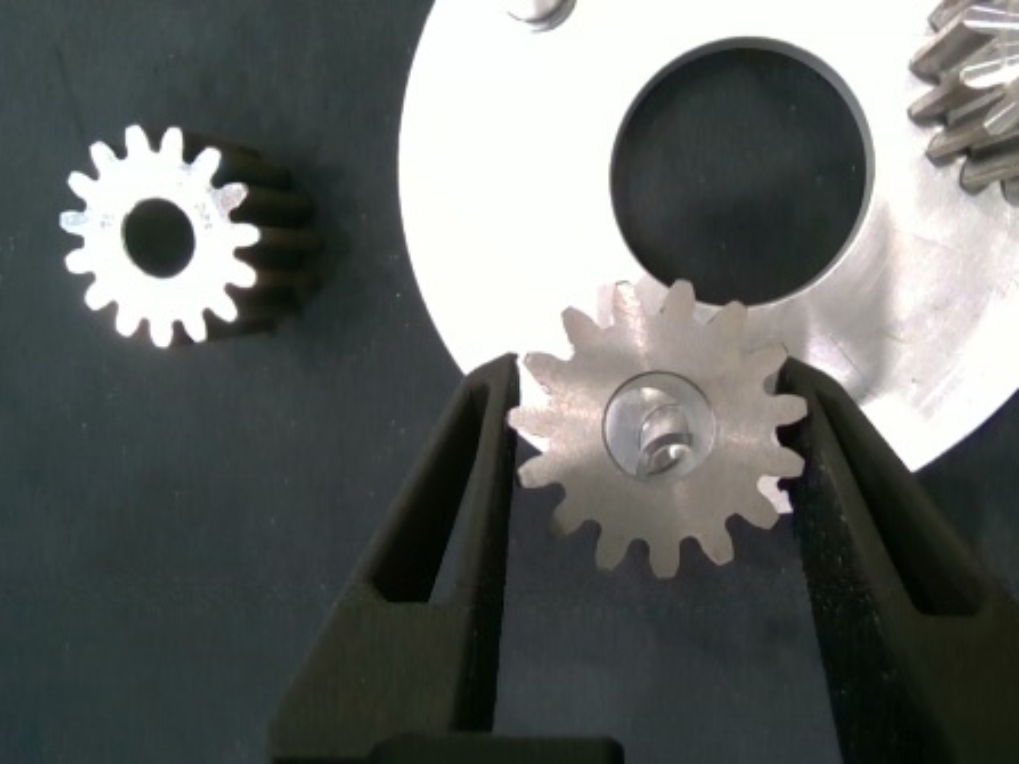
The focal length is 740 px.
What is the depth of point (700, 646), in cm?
17.2
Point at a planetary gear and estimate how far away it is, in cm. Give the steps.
Pixel: (190, 224)
Opposite edges: (173, 129), (206, 339)
Apparent span = sqrt((206 - 173)^2 + (339 - 129)^2) = 213 px
Actual span ≈ 3.9 cm
Depth = focal length * actual span / apparent span = 740 * 3.9 / 213 = 13.5 cm
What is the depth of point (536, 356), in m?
0.104
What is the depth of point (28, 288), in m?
0.174
